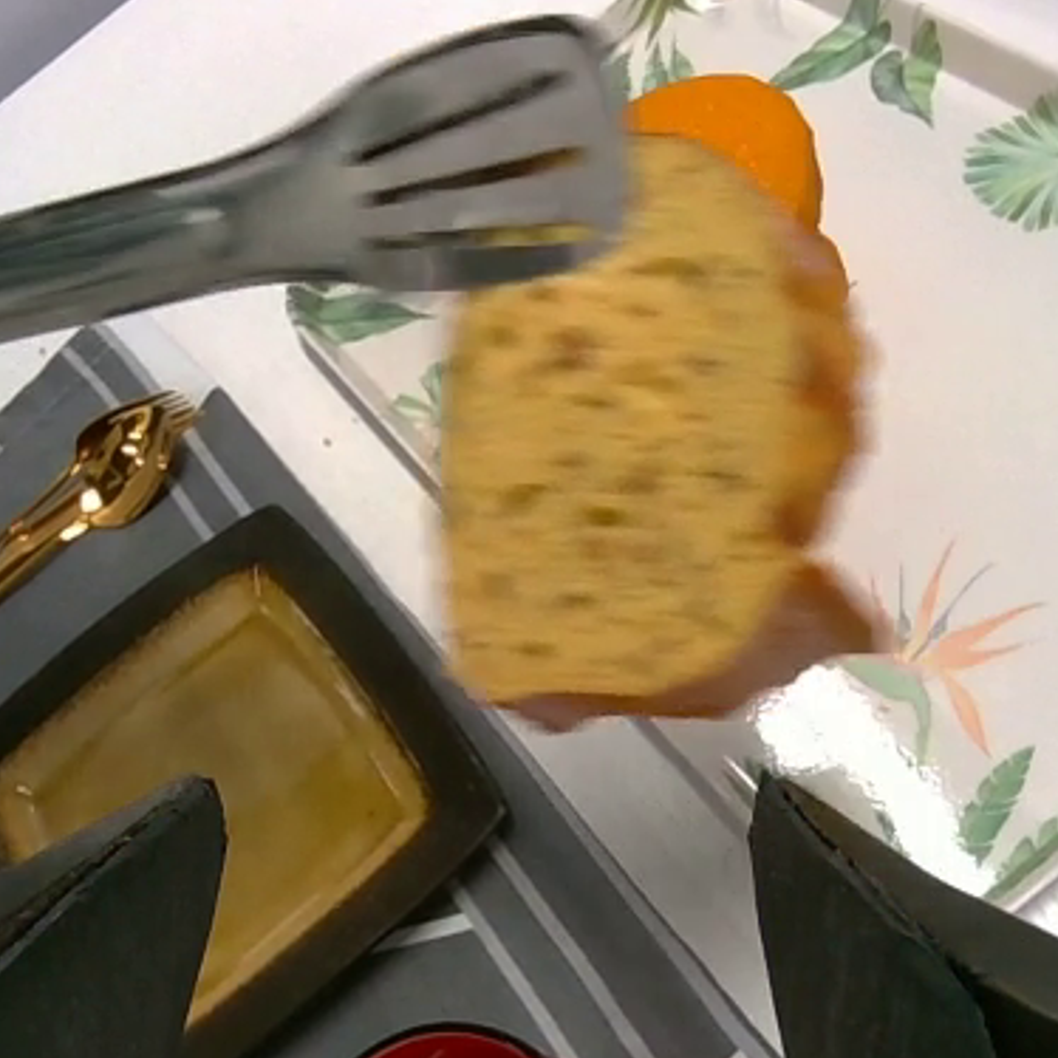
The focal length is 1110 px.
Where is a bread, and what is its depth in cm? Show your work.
Position in the image: (649, 403)
Edge pixels: (639, 137), (662, 710)
Apparent size = √((662 − 639)² + (710 − 137)²) = 573 px
True size ≈ 11.4 cm
Distance from the camera = focal length × true size ÷ apparent size = 1110 × 11.4 ÷ 573 = 22.1 cm
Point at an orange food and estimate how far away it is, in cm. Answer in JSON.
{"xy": [736, 114], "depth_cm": 38.7}
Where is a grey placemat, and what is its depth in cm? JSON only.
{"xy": [547, 949], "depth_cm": 37.9}
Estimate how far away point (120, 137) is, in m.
0.681
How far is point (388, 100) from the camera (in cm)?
20.8
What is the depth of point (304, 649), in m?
0.454
